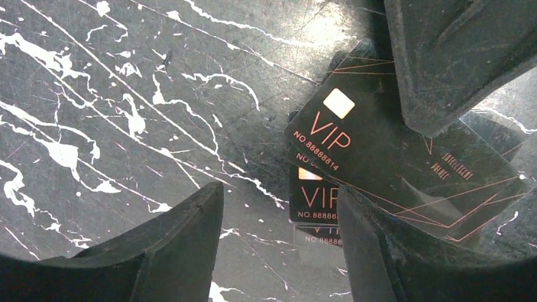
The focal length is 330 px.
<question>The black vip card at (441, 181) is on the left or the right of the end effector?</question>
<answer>right</answer>
